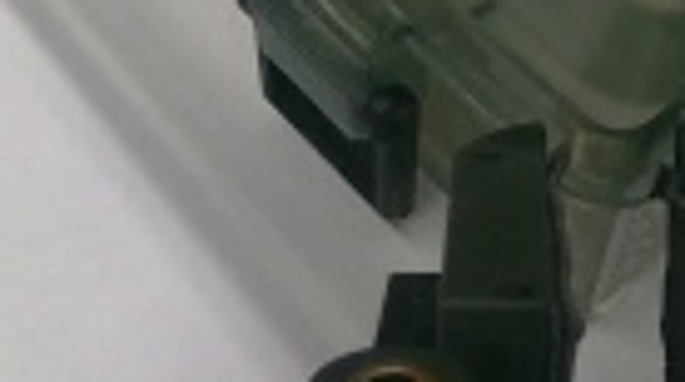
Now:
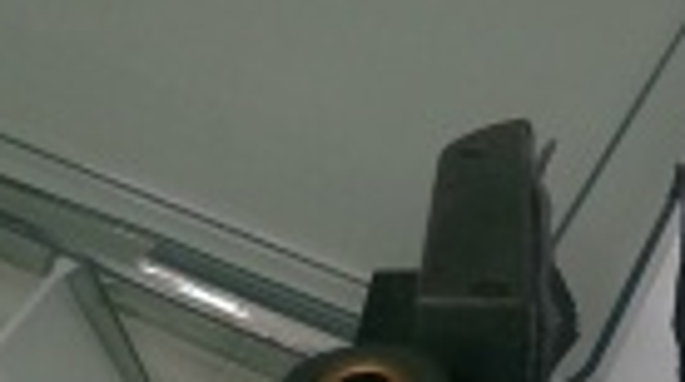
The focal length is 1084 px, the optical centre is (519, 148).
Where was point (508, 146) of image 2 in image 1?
on the gripper
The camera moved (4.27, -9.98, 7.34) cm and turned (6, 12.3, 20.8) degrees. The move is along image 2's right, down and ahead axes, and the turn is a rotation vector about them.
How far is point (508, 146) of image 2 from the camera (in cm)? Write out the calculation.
Match in image 1: it moves with the camera, so can't triangulate
Estimated depth ≈ 9.7 cm
